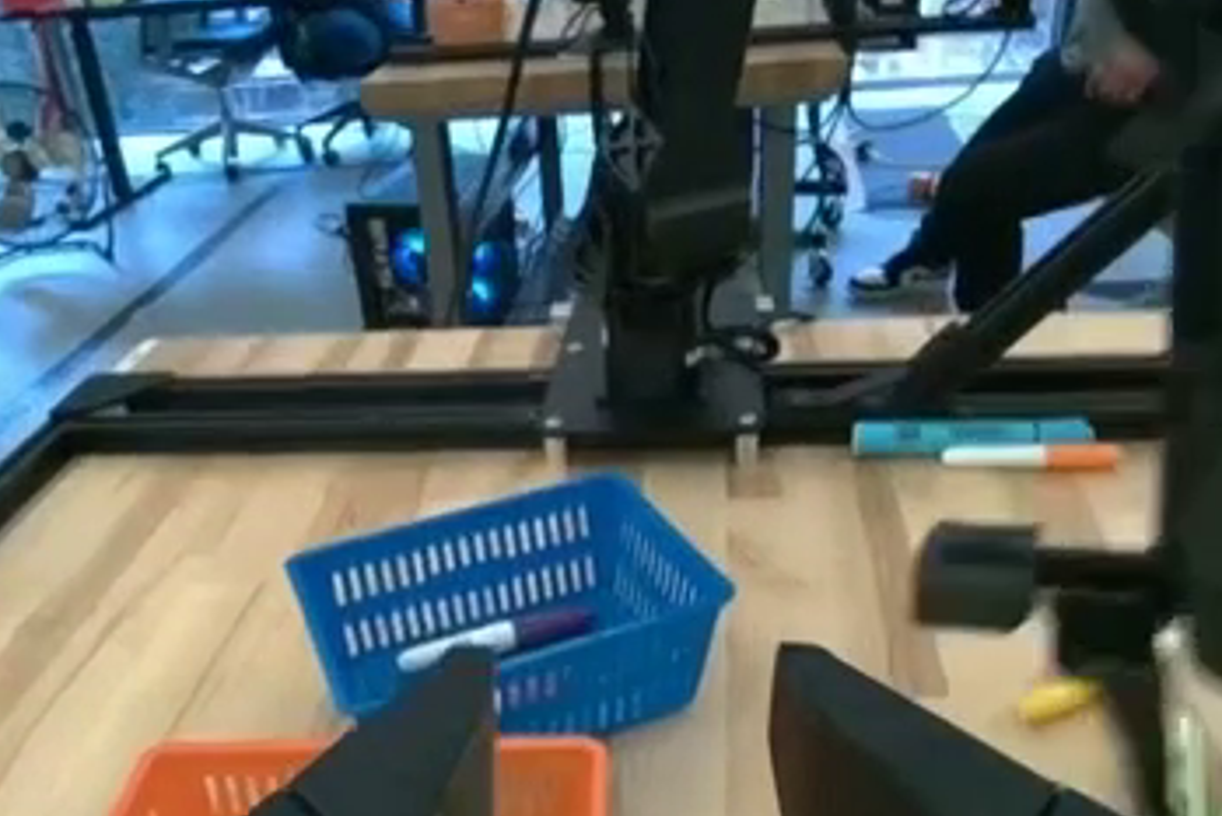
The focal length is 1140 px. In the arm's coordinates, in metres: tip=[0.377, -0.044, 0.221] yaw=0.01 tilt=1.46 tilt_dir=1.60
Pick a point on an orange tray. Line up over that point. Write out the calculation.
Orange tray: at (197, 786)
Where the gripper would land: below the image
Offset right in the image ≈ -0.145 m
Offset up in the image ≈ 0.204 m
Image right, in the arm's axes = (cos(yaw), sin(yaw)) = (cos(0.01), sin(0.01)) = (1.000, 0.010)
Image up, in the arm's axes = (-sin(yaw), cos(yaw)) = (-0.010, 1.000)
Move = offset right × image right + offset up × image up = -0.145 × (1.000, 0.010) + 0.204 × (-0.010, 1.000) = (-0.147, 0.203) m
Target = tip + move = (0.377, -0.044) + (-0.147, 0.203) = (0.230, 0.159) m
Length of the move = √((-0.147)² + 0.203²) = 0.251 m
Lined up before the move (within 0.02 m)? 0.251 ≥ 0.02, so no
